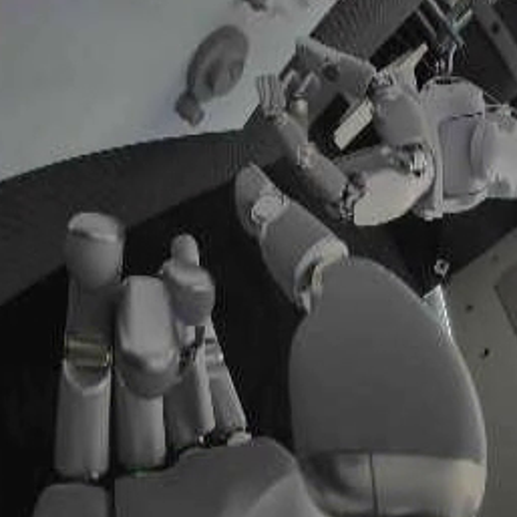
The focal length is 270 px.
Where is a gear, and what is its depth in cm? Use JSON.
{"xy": [216, 67], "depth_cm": 18.7}
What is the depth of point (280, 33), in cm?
23.5
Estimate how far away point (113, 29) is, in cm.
11.0
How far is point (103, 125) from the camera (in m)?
0.161
